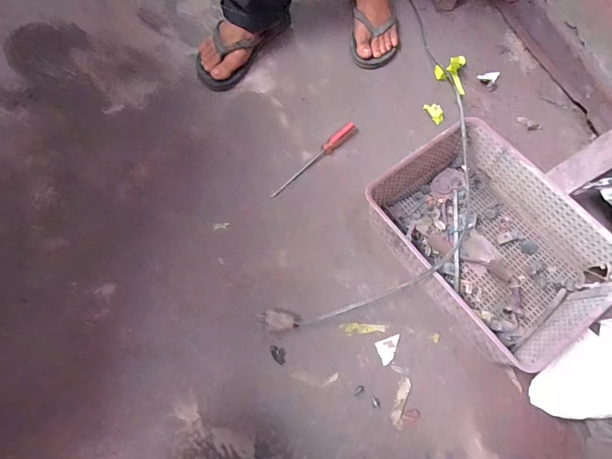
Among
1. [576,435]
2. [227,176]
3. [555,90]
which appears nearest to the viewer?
[576,435]

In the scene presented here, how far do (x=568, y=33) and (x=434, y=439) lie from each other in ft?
3.052

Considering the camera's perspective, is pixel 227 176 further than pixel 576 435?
Yes

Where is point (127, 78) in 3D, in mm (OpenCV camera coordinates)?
(-369, -316, 823)

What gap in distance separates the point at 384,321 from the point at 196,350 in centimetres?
29.5

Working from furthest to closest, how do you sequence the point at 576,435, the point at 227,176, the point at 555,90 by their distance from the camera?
the point at 555,90 > the point at 227,176 > the point at 576,435

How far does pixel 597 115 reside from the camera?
2.438ft

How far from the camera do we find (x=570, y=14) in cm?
82.1

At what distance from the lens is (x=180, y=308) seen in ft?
2.030

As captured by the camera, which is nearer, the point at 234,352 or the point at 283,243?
the point at 234,352

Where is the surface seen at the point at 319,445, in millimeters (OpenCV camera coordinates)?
(21, 303, 529)

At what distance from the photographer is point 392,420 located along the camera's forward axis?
1.753 feet

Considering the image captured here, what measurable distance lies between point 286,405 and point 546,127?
0.751 metres

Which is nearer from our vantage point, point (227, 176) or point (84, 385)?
point (84, 385)

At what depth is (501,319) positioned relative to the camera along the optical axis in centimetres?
57.9

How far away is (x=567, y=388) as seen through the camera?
53.4 cm

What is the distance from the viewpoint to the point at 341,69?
2.685 feet

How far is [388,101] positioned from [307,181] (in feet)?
0.890

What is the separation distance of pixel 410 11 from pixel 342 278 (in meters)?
0.713

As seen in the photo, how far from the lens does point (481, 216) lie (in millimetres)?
653

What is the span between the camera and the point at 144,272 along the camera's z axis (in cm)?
64.5

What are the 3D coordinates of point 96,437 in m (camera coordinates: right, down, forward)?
(-0.284, 0.285, 0.546)

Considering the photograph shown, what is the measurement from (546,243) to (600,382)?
0.230 m
